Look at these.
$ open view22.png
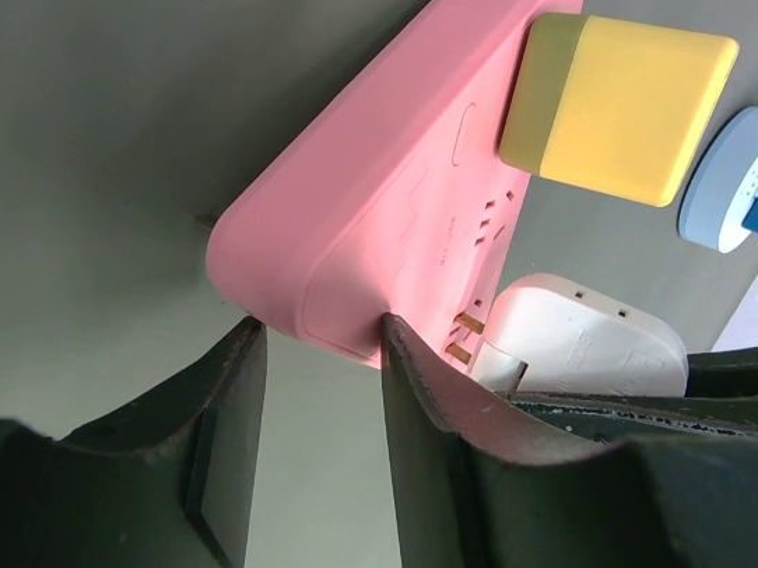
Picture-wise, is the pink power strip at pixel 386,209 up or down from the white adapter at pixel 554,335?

Up

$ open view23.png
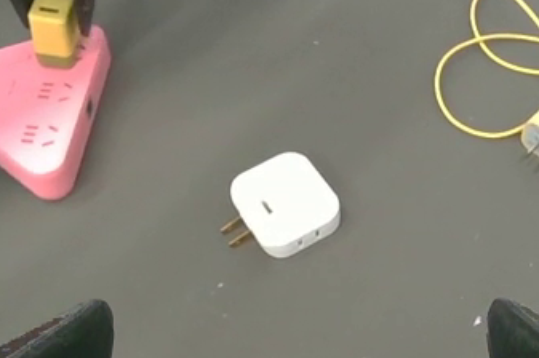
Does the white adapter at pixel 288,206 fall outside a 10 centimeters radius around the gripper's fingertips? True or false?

True

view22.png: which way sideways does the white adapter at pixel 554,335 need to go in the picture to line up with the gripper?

Left

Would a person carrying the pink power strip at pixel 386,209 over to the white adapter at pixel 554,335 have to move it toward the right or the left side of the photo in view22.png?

Right

